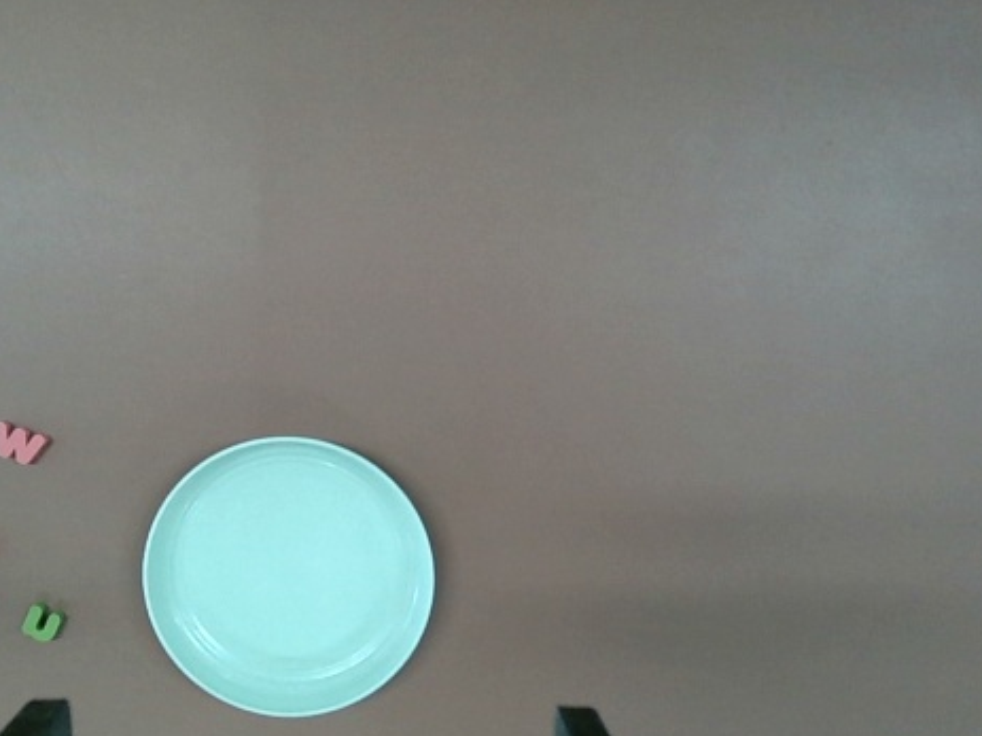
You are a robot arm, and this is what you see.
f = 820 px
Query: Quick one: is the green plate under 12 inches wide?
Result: Yes
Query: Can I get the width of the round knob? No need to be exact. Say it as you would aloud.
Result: Not in this picture
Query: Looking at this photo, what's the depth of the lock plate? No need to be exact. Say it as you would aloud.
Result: No lock plate visible
